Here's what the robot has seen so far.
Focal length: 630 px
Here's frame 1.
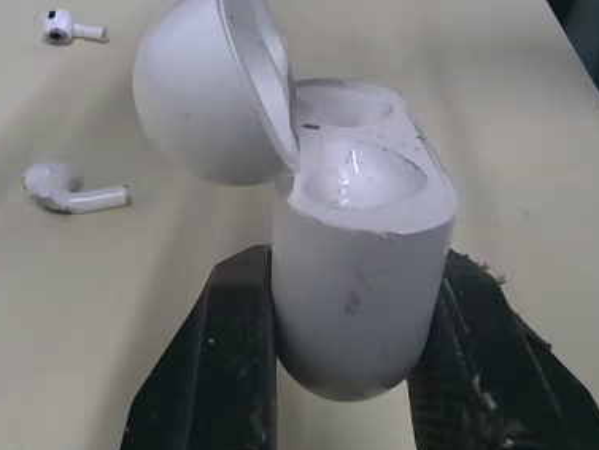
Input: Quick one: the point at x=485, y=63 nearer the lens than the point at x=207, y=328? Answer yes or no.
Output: No
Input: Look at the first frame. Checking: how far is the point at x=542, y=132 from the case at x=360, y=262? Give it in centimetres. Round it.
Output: Around 19 centimetres
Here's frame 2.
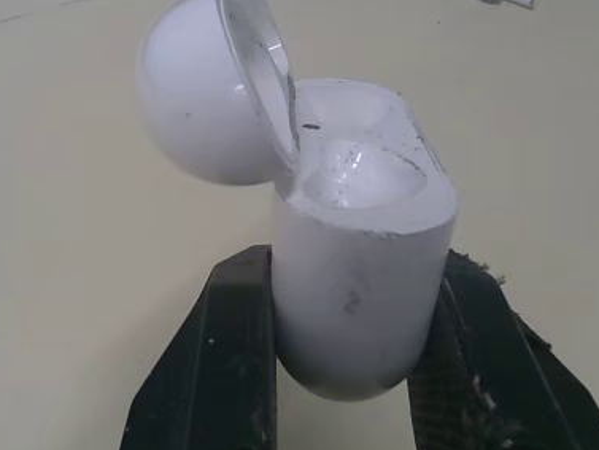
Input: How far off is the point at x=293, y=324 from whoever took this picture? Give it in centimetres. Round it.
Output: Around 7 centimetres
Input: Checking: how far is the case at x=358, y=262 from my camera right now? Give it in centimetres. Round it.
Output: Around 7 centimetres
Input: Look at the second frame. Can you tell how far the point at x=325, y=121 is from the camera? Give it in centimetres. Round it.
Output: Around 8 centimetres
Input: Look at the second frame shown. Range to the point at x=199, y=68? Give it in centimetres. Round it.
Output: Around 6 centimetres
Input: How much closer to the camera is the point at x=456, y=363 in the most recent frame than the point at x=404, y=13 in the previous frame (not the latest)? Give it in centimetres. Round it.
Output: 26 centimetres
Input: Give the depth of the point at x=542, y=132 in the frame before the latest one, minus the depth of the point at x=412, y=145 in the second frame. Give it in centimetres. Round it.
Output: 15 centimetres
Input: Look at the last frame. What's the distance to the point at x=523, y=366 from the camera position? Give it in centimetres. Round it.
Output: Around 7 centimetres
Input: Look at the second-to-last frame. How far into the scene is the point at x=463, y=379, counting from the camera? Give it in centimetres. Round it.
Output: Around 7 centimetres
